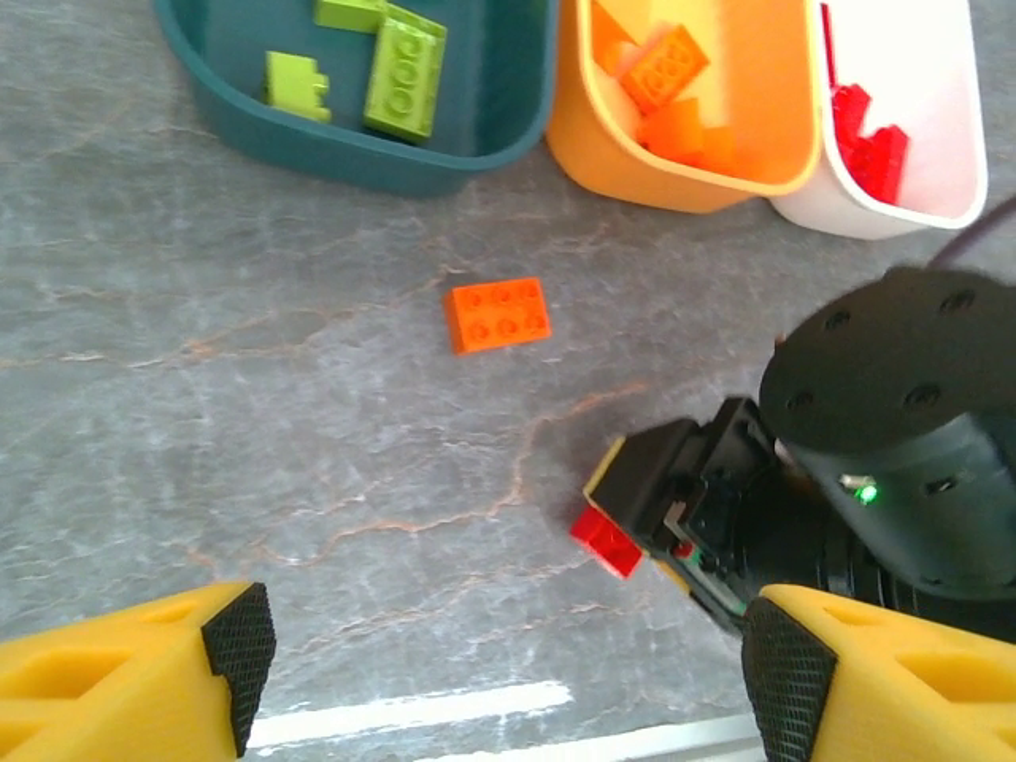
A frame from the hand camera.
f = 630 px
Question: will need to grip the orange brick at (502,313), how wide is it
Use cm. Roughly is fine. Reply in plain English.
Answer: From the image, the width of the orange brick at (502,313) is estimated at 3cm.

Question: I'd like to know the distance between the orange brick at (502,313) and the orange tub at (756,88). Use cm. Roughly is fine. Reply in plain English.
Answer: The 3D distance between the orange brick at (502,313) and the orange tub at (756,88) comes to 24cm.

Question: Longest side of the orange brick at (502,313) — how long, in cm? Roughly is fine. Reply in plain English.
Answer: At full length, the orange brick at (502,313) measures close to 5cm.

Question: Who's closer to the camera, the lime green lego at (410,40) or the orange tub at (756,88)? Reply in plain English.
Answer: The nearer to the camera, of the lime green lego at (410,40) and the orange tub at (756,88), is the lime green lego.

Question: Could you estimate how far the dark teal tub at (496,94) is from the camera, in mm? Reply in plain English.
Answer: The z-distance from the camera to the dark teal tub at (496,94) is 328mm.

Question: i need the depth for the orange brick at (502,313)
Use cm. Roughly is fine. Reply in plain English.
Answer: The estimated depth of the orange brick at (502,313) from the camera is 31cm.

